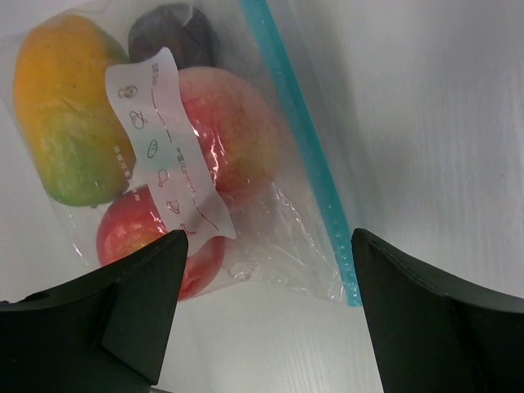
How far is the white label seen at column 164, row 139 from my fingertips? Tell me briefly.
About 64 millimeters.
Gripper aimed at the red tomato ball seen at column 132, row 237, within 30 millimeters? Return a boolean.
false
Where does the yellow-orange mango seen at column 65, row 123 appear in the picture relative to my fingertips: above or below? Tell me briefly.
In the picture, the yellow-orange mango seen at column 65, row 123 is above the fingertips.
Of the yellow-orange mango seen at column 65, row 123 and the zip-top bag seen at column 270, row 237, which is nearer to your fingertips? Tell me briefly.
the zip-top bag
